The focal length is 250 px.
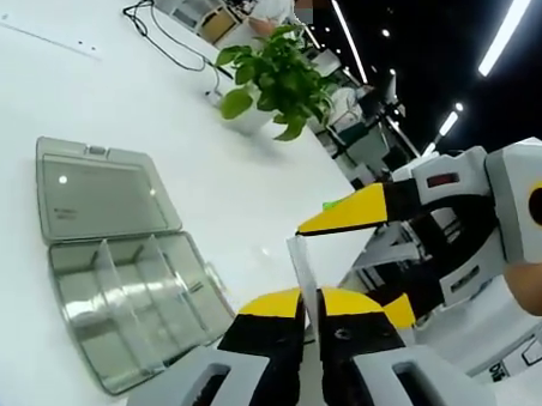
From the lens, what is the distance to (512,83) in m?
1.718

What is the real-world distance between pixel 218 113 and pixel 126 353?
619 mm

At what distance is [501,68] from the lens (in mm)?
1750

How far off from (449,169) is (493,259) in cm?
7.0

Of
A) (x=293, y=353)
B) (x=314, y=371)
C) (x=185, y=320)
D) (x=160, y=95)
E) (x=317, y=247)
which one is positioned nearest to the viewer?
(x=293, y=353)

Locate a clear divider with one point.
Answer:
(300, 270)

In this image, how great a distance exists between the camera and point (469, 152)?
0.398 ft

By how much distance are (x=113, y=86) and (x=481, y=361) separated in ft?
8.011

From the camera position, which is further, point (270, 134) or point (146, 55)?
point (270, 134)

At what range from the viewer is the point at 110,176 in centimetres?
24.6

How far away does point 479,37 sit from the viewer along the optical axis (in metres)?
1.778

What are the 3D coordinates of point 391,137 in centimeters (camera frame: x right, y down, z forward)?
(258.2, -140.5, 487.1)

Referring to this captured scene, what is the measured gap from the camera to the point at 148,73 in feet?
1.512

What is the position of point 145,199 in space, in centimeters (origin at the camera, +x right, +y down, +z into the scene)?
(-14.8, -0.1, 27.1)

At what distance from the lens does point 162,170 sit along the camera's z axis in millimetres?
355

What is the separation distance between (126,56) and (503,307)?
8.921 feet

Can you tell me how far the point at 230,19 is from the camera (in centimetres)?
352.7
